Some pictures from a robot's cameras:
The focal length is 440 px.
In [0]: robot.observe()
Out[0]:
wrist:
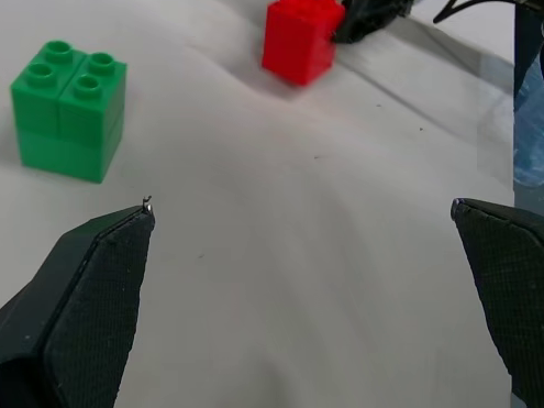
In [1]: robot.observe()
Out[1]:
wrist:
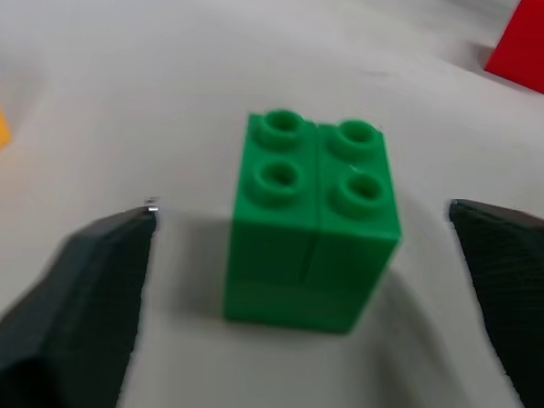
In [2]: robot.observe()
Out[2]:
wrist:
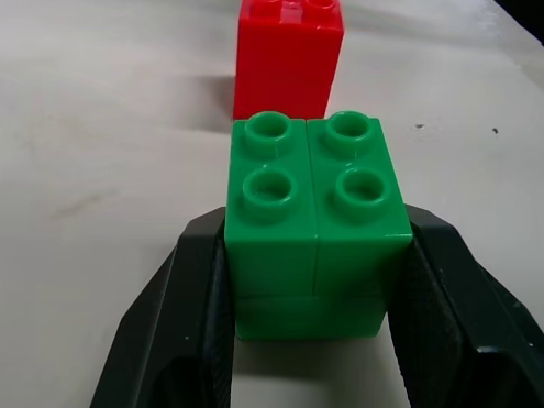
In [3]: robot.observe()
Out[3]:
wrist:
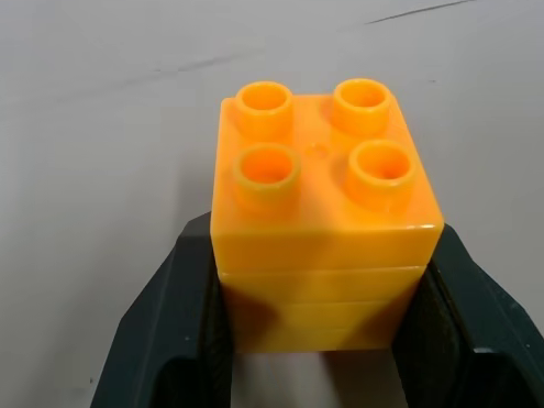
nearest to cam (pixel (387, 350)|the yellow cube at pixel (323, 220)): the yellow cube at pixel (323, 220)
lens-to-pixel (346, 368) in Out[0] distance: 6.1 inches
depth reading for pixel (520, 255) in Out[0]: 3.0 inches
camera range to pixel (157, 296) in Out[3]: 2.6 inches
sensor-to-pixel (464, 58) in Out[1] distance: 8.2 inches
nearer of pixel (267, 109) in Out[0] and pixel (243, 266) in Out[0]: pixel (243, 266) in Out[0]
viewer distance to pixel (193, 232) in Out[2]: 3.2 inches
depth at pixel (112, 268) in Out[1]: 2.9 inches
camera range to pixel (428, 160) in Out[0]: 10.1 inches
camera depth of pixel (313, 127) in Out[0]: 9.7 inches
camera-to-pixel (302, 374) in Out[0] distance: 5.9 inches
